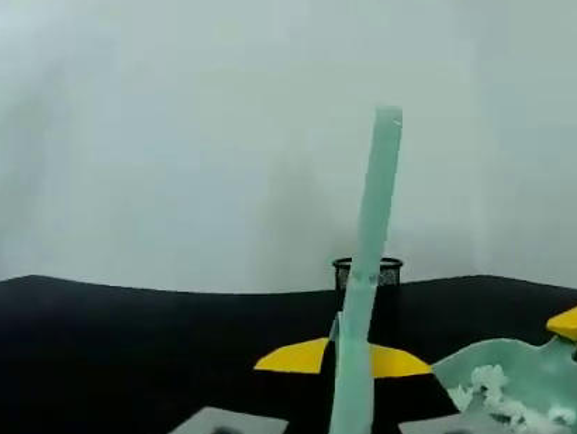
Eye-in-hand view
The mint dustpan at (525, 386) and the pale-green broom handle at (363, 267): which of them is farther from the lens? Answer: The mint dustpan sits farther back.
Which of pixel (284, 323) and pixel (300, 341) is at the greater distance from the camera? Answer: That would be pixel (284, 323).
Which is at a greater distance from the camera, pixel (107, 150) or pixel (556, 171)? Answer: Pixel (107, 150) sits farther back.
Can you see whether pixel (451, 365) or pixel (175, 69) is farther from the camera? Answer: That's pixel (175, 69).
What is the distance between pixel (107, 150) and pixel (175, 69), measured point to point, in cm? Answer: My estimate is 23.4 cm.
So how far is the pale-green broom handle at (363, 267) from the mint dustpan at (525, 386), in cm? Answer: Straight line: 19.7 cm.
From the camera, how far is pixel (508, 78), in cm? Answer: About 52.4 cm.
